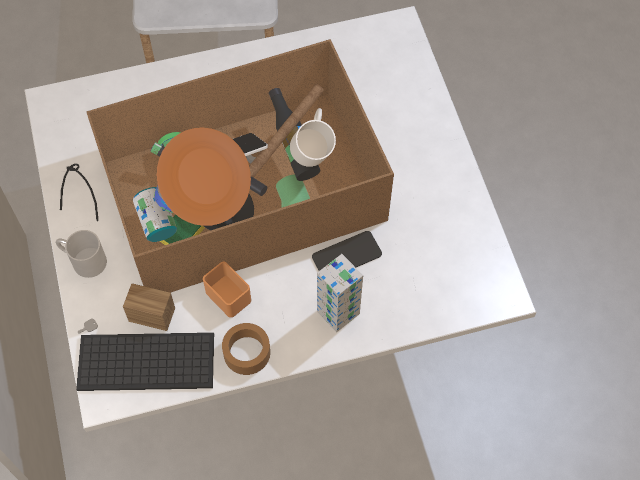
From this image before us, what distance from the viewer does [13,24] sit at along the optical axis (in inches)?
147.78

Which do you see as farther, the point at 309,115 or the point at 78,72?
the point at 78,72

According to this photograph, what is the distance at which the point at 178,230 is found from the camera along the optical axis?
2.494 m

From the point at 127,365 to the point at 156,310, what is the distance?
141 millimetres

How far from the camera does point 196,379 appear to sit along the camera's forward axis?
234.2 cm

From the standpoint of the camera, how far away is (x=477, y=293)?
245.9cm

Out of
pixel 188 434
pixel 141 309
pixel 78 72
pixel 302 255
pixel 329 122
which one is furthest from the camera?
pixel 78 72

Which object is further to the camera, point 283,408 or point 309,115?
point 283,408

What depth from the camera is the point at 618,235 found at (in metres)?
3.372

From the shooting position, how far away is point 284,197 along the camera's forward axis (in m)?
2.477

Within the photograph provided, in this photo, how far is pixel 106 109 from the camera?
2.436m

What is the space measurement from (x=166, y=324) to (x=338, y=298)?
1.373 feet

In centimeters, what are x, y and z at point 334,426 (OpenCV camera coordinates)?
(4.2, 54.4, 308.0)

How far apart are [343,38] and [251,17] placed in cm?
49.5

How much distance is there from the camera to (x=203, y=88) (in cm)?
250.0

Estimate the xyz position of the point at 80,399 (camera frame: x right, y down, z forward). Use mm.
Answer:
(-530, 353, 2337)

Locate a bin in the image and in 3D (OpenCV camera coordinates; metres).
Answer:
[227,289], at (-0.215, 0.115, 2.458)

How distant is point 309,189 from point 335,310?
392 millimetres
